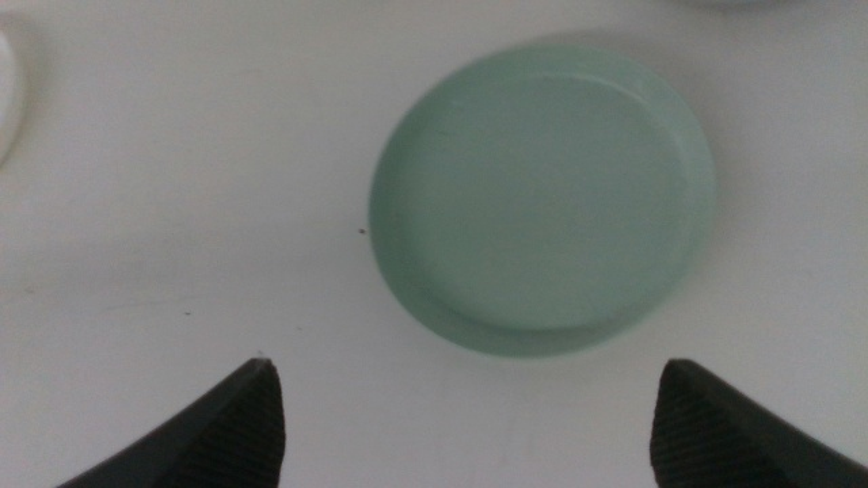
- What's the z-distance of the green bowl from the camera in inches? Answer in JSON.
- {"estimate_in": 13.8}
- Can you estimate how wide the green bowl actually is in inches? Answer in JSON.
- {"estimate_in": 7.5}
